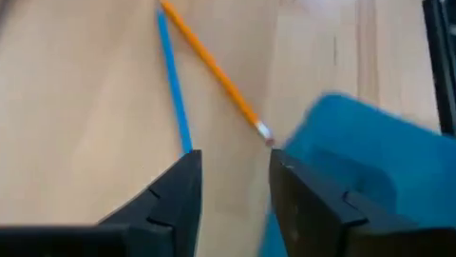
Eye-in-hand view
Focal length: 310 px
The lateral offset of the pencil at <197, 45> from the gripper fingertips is 20 millimetres to the left.
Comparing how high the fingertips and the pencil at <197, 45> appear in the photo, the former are lower.
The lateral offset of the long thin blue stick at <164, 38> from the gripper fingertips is 49 millimetres to the left.
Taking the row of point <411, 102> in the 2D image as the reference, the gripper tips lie below it.
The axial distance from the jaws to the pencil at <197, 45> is 186 millimetres.
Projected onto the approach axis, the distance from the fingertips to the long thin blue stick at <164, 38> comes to 185 millimetres.
